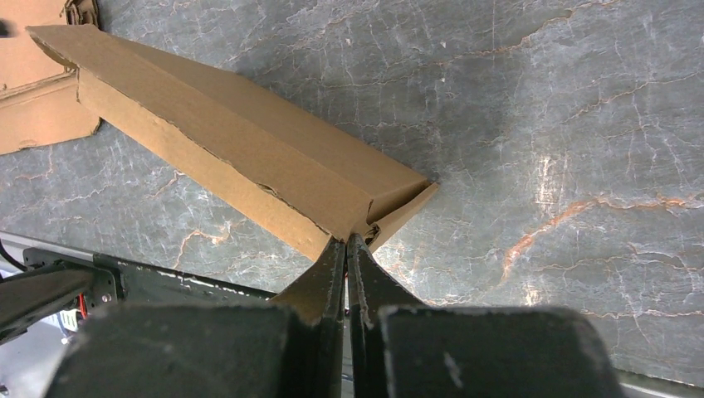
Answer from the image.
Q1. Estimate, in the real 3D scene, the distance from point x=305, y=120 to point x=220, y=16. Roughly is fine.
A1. It comes to 16 cm.

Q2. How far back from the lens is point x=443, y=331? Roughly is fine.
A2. Estimated at 3 cm.

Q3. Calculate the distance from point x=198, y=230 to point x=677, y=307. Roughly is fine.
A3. Straight line: 40 cm.

